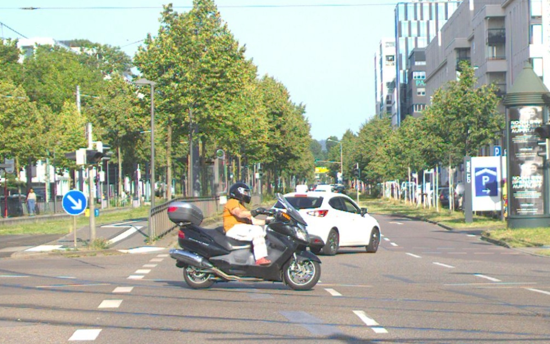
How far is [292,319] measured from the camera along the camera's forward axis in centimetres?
2080

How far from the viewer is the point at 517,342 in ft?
57.3

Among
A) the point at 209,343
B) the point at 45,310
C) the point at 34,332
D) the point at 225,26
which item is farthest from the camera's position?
the point at 225,26

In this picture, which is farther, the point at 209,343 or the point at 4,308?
the point at 4,308

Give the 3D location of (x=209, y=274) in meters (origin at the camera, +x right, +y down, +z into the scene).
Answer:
(-0.96, 1.49, 27.62)

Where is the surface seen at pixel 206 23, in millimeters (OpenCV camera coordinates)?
(-2342, -5107, 65571)

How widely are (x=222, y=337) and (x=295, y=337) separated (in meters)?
0.72

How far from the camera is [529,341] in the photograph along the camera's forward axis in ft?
57.3

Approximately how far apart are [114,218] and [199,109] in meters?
26.4

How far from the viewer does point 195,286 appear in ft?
91.9

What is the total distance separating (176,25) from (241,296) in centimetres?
4095

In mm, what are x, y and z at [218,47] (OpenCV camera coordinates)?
(-1946, -4270, 65649)

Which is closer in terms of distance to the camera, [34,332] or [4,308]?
[34,332]

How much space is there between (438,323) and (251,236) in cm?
781

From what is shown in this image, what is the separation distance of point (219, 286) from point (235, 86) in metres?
47.6

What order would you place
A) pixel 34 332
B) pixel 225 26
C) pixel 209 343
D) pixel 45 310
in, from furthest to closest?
1. pixel 225 26
2. pixel 45 310
3. pixel 34 332
4. pixel 209 343

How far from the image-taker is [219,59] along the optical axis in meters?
65.1

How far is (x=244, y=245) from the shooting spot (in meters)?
27.6

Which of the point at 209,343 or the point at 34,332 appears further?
the point at 34,332

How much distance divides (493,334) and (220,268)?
9644 mm

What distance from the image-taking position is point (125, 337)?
18.4 metres

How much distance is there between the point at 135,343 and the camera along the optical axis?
17.7m

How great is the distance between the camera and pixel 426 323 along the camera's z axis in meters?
19.7
